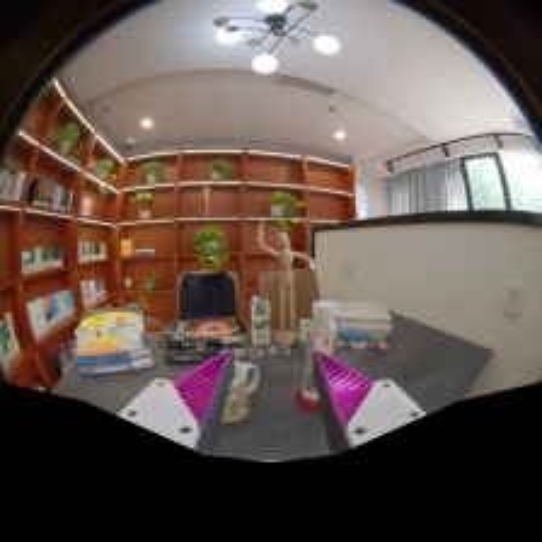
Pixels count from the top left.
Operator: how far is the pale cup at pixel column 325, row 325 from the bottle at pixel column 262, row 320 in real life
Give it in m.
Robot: 0.29 metres
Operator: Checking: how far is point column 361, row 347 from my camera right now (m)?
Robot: 0.55 metres
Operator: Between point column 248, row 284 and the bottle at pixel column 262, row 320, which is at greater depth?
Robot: Point column 248, row 284
